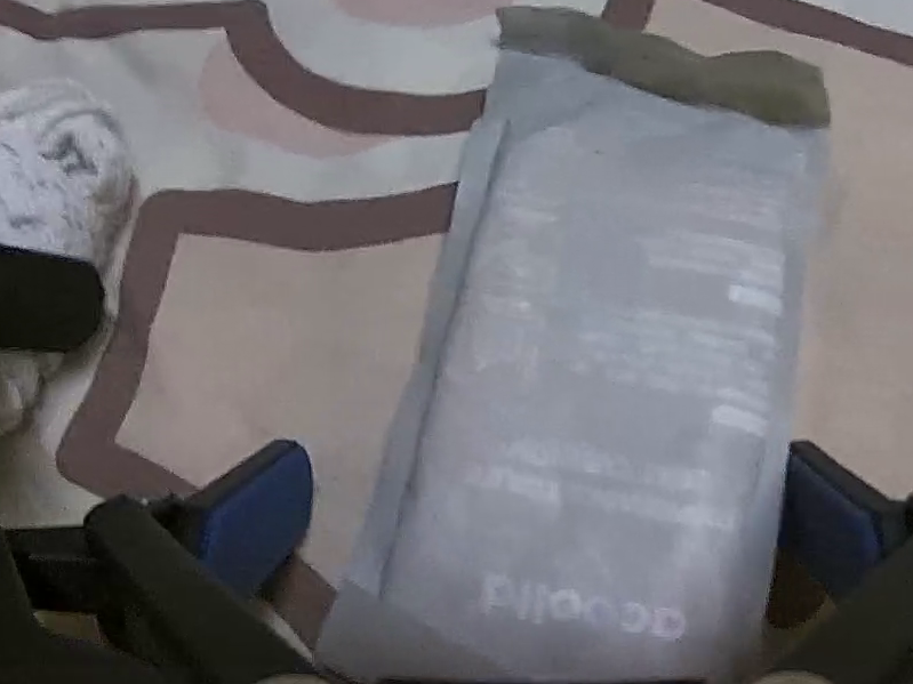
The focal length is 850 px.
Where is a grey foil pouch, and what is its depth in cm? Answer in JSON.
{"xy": [578, 489], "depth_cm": 13.7}
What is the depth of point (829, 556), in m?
0.112
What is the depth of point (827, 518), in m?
0.116
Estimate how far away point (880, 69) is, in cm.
20.3
